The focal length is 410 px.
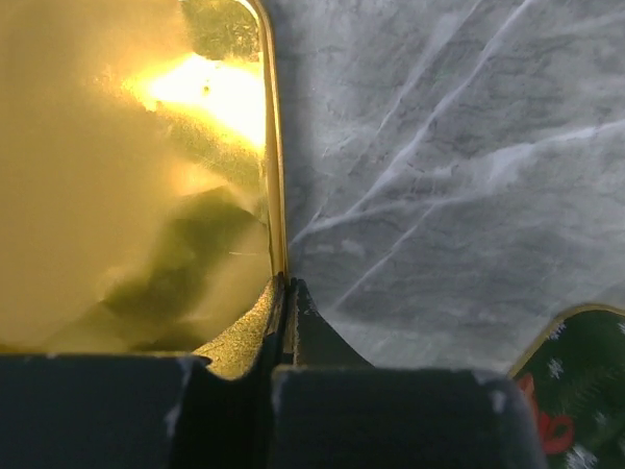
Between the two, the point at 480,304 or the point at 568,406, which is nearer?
the point at 568,406

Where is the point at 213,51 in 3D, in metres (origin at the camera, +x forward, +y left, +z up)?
(0.119, 0.029, 0.054)

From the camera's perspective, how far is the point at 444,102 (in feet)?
0.392

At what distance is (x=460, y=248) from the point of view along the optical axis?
0.142 metres

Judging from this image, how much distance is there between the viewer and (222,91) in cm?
12.5

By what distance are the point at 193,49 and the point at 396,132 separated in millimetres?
65

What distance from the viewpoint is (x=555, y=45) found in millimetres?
109

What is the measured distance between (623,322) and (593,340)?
0.050 ft

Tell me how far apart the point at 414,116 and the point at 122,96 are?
9.2 cm

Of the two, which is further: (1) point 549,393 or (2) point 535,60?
(1) point 549,393

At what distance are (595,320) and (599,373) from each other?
0.071ft

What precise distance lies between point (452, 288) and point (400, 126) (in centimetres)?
6.4

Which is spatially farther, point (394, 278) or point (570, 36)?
point (394, 278)

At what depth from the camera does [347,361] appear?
3.10 inches

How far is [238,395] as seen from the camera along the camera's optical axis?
4.3 centimetres

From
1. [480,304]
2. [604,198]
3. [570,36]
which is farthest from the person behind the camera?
[480,304]

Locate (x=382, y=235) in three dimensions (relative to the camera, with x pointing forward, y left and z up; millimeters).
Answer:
(143, -25, 0)

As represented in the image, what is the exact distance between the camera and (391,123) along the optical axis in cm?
12.4

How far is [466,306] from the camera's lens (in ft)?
0.507

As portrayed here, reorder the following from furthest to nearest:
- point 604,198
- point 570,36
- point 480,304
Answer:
point 480,304, point 604,198, point 570,36

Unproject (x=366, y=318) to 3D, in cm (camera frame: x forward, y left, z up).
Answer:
(16.2, -2.1, -3.3)

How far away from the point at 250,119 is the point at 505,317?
4.65 inches

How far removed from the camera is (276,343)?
0.086 metres
